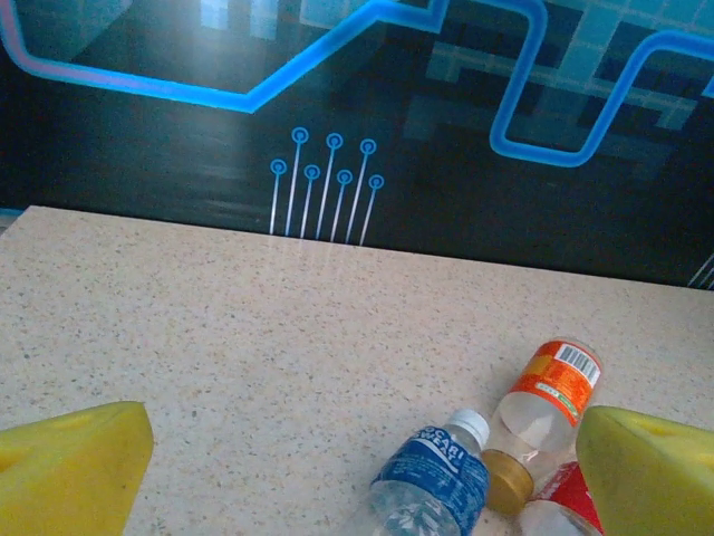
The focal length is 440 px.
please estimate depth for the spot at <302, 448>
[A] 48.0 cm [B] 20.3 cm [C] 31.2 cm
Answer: [C]
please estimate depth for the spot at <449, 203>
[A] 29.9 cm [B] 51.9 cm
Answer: [B]
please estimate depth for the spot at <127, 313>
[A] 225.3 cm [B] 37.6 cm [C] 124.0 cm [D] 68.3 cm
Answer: [B]
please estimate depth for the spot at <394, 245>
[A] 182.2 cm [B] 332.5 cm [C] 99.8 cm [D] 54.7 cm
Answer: [D]
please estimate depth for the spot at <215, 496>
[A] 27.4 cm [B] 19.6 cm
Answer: [A]
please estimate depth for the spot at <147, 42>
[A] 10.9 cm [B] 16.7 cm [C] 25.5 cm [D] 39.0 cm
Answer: [D]
